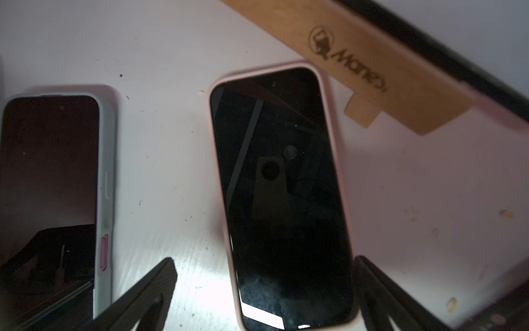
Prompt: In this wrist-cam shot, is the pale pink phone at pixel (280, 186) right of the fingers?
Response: Yes.

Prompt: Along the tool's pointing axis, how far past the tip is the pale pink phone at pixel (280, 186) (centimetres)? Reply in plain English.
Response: The remaining forward travel before the fingers are even with the pale pink phone at pixel (280, 186) is 3.7 cm.

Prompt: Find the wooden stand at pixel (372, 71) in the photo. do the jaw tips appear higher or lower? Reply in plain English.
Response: In the photo, the jaw tips appear lower than the wooden stand at pixel (372, 71).

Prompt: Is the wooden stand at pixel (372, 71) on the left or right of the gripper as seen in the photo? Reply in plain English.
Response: To bring the tool in line with the wooden stand at pixel (372, 71), nudge it right.

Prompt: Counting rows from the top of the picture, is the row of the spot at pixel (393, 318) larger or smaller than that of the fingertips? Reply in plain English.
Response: The row number is larger for the spot at pixel (393, 318).

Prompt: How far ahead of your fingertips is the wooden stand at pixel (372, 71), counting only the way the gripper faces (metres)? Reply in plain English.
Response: The forward distance from the fingertips along the gripper's axis to the wooden stand at pixel (372, 71) is 0.015 m.

